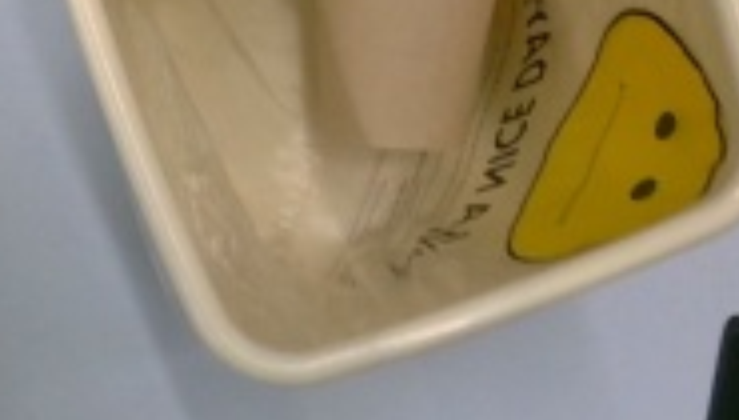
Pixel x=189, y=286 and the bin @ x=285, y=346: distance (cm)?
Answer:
Around 3.0 cm
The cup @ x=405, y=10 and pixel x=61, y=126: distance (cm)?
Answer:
Around 14.7 cm
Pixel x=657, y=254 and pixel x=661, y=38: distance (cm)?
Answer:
Around 7.2 cm
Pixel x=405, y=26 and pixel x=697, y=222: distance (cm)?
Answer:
Around 12.9 cm
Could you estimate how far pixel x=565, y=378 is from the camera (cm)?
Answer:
Around 38.0 cm
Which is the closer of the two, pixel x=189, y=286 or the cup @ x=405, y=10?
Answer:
Pixel x=189, y=286
